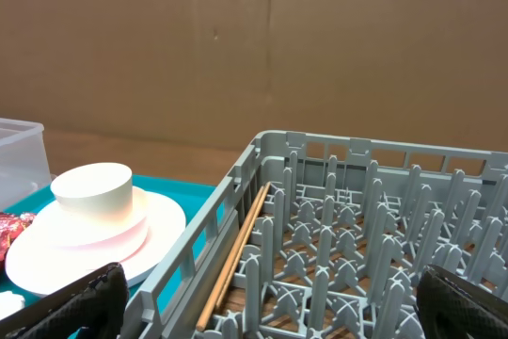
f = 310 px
Query: Give the distance from the end effector fingertips to the red snack wrapper seen at (3, 226). (Unit: inches)
Result: Around 16.5 inches
Query: Which direction and how far sideways to align the fingertips with the thin wooden stick seen at (247, 225)? (Unit: inches)
Result: 1.1 inches to the left
Query: how far is the hand from the teal tray seen at (189, 193) at the finger tips
(Unit: inches)
Result: Around 15.9 inches
Query: From the fingertips, how far forward (along the gripper axis) is the thin wooden stick seen at (247, 225)? (Unit: inches)
Result: Around 8.9 inches
